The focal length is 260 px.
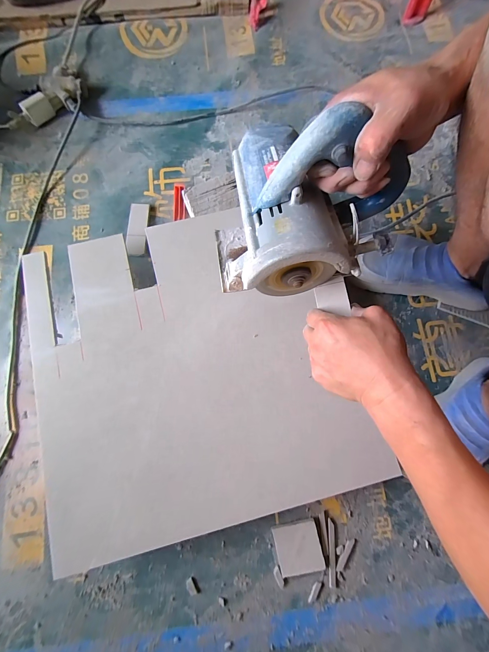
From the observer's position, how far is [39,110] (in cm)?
54.8

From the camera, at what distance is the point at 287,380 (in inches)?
16.33

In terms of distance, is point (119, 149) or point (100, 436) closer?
point (100, 436)

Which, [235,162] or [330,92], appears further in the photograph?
[330,92]

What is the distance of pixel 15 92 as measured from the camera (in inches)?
21.62

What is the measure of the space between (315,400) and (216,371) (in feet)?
0.528

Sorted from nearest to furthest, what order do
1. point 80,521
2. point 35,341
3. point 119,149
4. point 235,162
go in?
point 235,162 < point 80,521 < point 35,341 < point 119,149

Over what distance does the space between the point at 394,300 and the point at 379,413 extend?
0.337 meters

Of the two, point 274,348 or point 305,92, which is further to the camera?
point 305,92

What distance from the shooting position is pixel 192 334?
1.406 feet

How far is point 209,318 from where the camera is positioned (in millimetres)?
434

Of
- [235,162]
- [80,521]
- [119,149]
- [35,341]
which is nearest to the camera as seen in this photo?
[235,162]

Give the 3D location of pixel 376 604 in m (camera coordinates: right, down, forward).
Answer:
(0.205, 0.433, 0.403)

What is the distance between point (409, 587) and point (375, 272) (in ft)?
1.660

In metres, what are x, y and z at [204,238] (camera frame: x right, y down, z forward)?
(-0.071, -0.157, 0.464)

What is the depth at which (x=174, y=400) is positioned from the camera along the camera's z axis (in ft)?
1.338

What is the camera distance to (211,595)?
404 mm

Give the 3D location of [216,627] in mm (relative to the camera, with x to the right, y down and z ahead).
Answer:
(-43, 459, 394)

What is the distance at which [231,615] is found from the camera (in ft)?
1.311

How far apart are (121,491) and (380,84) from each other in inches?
21.33

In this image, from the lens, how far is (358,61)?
617 millimetres

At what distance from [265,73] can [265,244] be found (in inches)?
24.14

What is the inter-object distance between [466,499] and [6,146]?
0.916m
